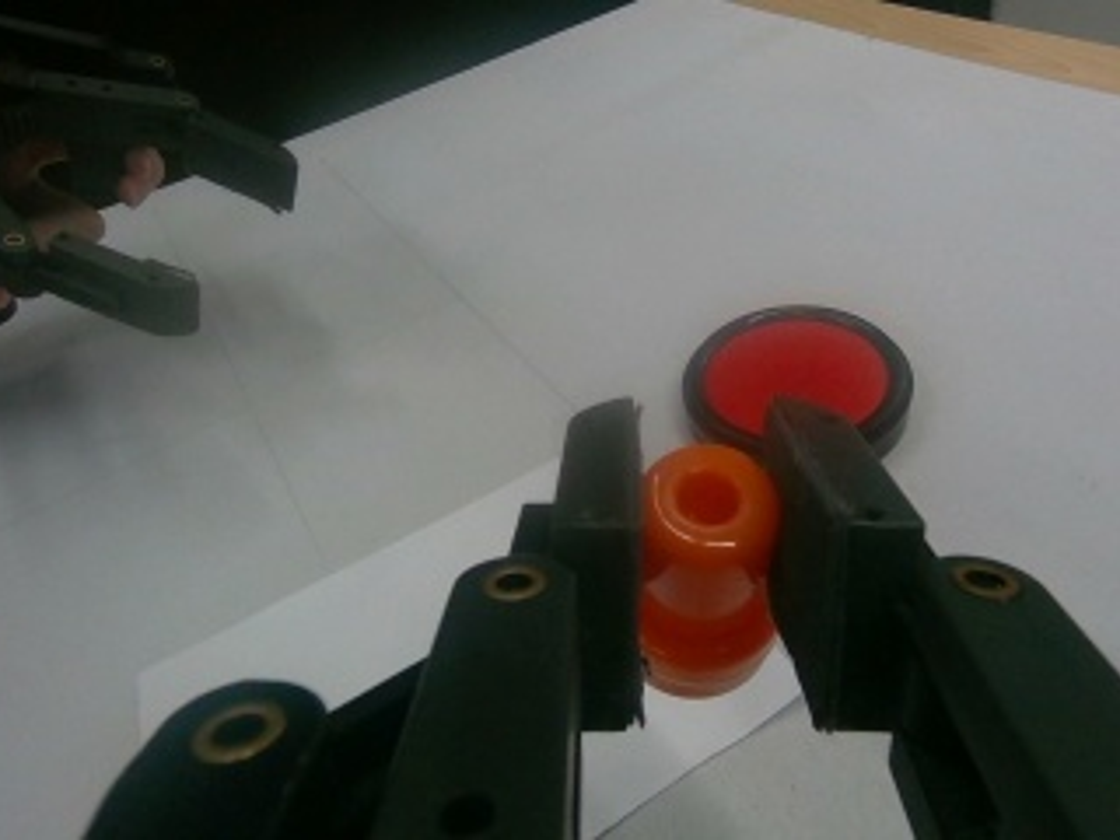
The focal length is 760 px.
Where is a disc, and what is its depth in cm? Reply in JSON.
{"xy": [796, 376], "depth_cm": 23.4}
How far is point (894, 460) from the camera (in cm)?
22.0
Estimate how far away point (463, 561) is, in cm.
22.0
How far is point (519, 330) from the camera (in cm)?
29.4
